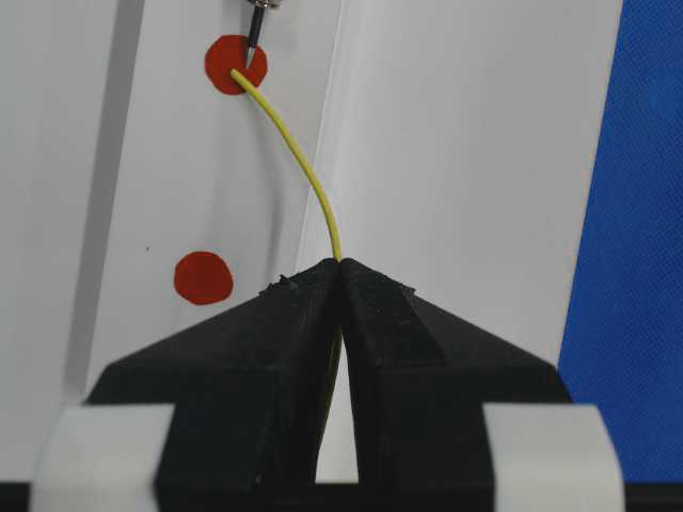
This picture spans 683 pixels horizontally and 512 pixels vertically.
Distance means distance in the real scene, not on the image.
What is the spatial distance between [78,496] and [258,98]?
0.450ft

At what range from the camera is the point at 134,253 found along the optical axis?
193 millimetres

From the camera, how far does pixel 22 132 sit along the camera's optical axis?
8.07 inches

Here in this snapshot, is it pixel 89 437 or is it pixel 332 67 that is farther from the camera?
pixel 332 67

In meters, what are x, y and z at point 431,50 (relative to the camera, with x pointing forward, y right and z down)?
(0.211, 0.032, -0.062)

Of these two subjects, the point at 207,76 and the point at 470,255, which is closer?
the point at 207,76

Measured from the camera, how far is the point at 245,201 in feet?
0.63

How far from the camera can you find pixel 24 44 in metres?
0.20

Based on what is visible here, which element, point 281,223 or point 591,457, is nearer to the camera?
point 591,457

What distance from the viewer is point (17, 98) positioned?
0.670 ft

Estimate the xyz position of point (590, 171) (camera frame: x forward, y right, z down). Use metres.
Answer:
(0.216, 0.083, -0.026)

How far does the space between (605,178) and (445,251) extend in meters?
0.06

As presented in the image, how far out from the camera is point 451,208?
21.6 centimetres

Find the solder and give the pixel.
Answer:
[304, 172]

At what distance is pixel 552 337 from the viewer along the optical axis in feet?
0.73

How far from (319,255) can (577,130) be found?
0.09 meters

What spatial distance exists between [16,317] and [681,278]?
21.4 centimetres

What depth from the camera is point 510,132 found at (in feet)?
0.70
